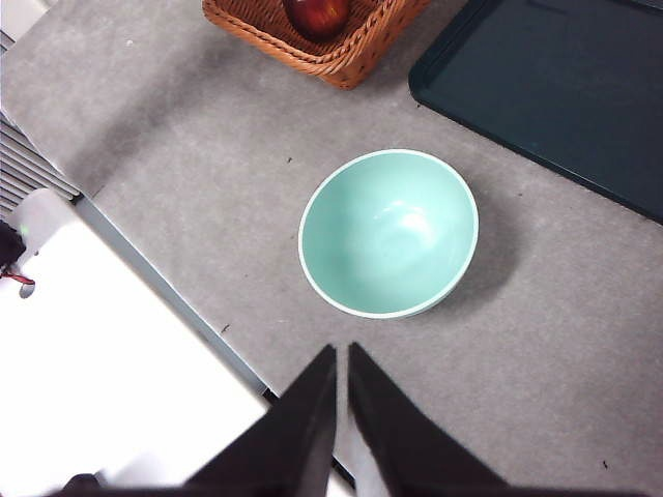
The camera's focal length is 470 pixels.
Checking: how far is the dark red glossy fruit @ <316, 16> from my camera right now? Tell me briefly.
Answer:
42.1 cm or so.
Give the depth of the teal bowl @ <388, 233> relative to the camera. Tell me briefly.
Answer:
Estimated at 36.0 cm.
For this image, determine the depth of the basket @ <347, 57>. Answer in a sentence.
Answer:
The camera is 36.6 cm from the basket @ <347, 57>.
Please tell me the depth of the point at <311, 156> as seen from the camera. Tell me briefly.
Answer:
Depth: 41.6 cm.
